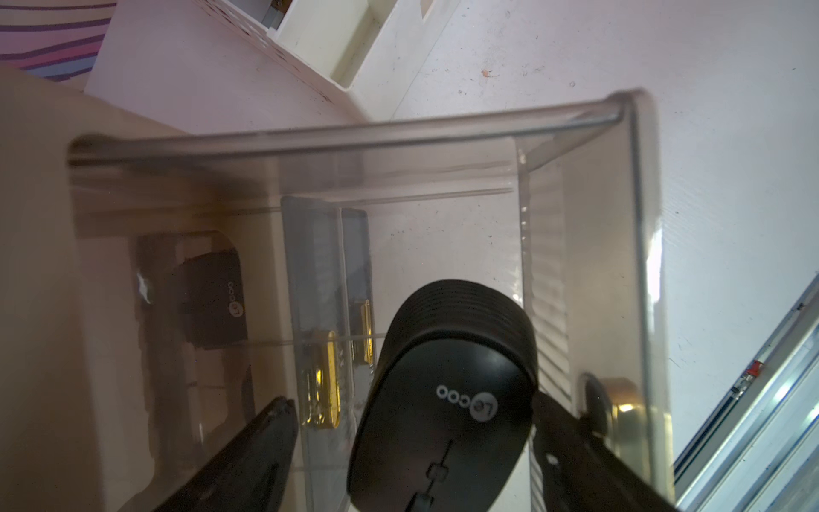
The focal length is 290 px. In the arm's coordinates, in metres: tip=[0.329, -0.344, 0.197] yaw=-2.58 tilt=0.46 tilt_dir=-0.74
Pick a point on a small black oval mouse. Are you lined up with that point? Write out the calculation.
Small black oval mouse: at (442, 434)
Going straight down, the gripper lands at: (411, 410)
Gap right in the image ≈ 0.010 m
Gap up in the image ≈ -0.008 m
Image right, in the arm's axes = (cos(yaw), sin(yaw)) = (cos(-2.58), sin(-2.58)) = (-0.846, -0.533)
Image up, in the arm's axes = (-sin(yaw), cos(yaw)) = (0.533, -0.846)
Move = gap right × image right + gap up × image up = 0.010 × (-0.846, -0.533) + (-0.008) × (0.533, -0.846) = (-0.013, 0.001) m
Target = tip + move = (0.329, -0.344) + (-0.013, 0.001) = (0.316, -0.343) m
Distance to move = √((-0.013)² + 0.001²) = 0.013 m
Lined up (within 0.02 m)? 0.013 < 0.02, so yes
